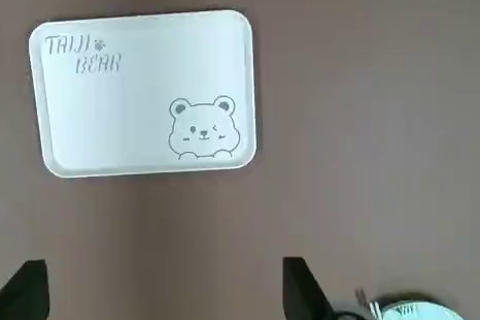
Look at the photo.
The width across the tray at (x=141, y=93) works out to 31.2 cm.
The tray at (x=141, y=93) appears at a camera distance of 56.4 cm.
